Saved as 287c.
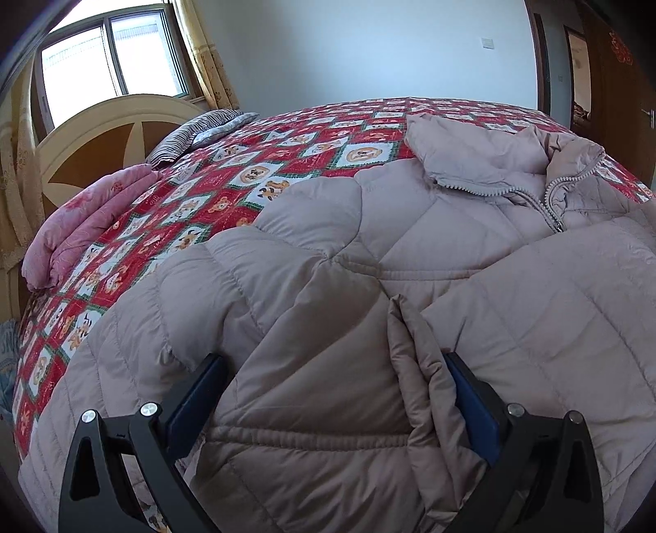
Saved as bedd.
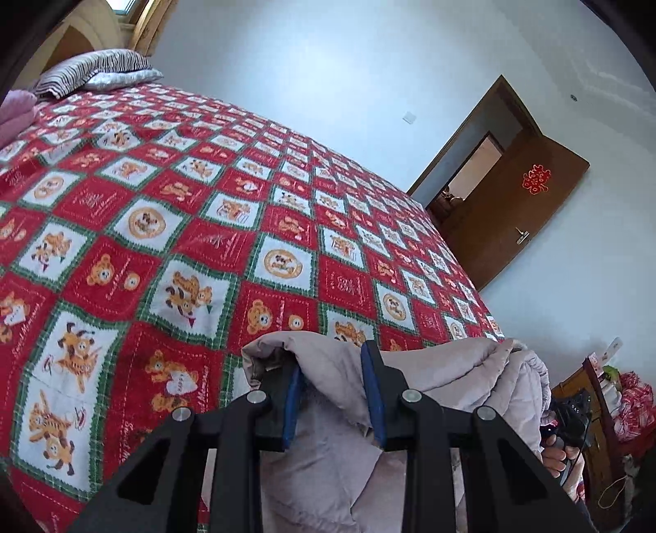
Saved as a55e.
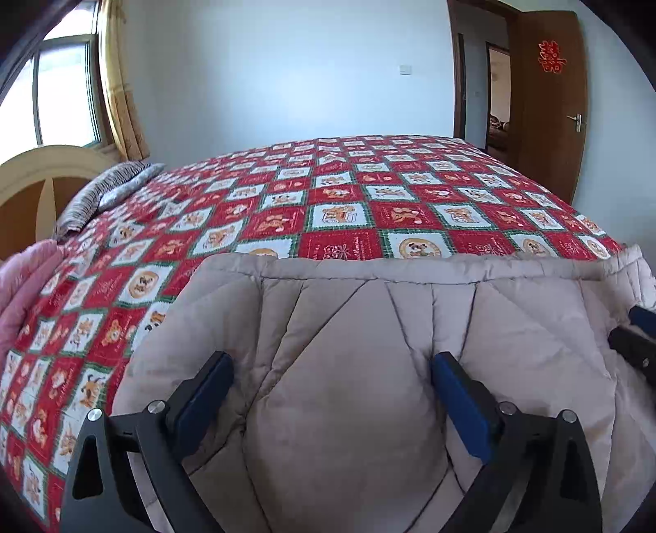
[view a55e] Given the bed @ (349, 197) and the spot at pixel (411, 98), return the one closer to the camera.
The bed @ (349, 197)
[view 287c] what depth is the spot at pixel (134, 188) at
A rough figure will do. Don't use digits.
Fifty-five centimetres
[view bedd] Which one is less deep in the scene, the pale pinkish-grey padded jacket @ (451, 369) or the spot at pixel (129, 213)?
The pale pinkish-grey padded jacket @ (451, 369)
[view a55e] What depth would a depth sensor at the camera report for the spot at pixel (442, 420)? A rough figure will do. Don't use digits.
Eight centimetres
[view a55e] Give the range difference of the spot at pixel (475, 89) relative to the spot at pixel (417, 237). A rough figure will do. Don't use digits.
Two hundred thirteen centimetres
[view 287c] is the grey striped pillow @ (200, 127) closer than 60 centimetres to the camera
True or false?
False
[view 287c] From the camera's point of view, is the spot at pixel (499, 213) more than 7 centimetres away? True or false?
True
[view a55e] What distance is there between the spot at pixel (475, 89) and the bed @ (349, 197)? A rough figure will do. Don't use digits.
Three hundred ninety-eight centimetres
